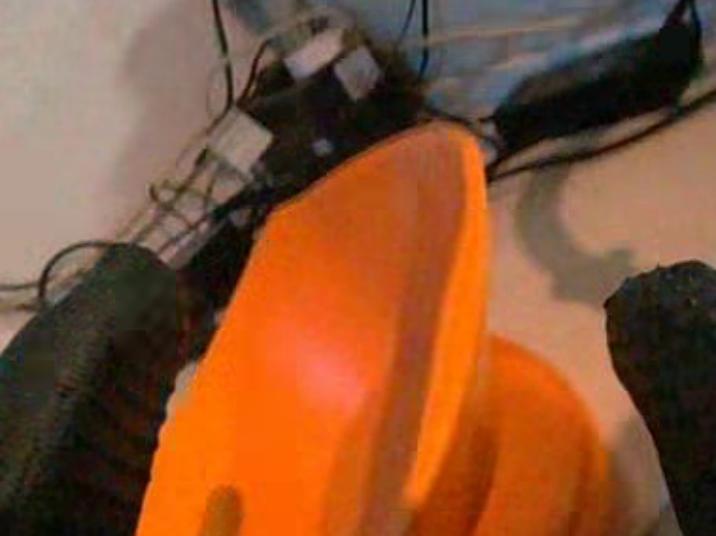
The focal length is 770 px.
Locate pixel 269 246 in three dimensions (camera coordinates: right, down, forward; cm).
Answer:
(-3.8, -1.0, 31.6)

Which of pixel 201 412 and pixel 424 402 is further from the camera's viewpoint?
pixel 201 412

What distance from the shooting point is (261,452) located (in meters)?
0.303

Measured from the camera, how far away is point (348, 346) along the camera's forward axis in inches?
11.92

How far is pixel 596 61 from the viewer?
0.487 m

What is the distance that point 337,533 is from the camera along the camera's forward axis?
0.269 metres

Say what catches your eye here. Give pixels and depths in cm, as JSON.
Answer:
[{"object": "tilted bowl", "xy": [339, 353], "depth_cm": 30.6}]

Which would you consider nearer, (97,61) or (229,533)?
(229,533)

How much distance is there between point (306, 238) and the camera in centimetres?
30.5

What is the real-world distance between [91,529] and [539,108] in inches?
18.69

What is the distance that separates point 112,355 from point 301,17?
702 millimetres

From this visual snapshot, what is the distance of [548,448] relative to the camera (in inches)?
9.53

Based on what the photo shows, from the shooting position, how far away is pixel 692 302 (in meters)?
0.087

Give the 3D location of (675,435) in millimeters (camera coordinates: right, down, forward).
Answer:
(37, 20, 90)

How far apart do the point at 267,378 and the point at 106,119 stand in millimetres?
557

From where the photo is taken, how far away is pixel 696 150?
1.286 ft

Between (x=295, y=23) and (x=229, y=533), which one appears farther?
(x=295, y=23)

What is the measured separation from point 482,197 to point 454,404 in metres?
0.050
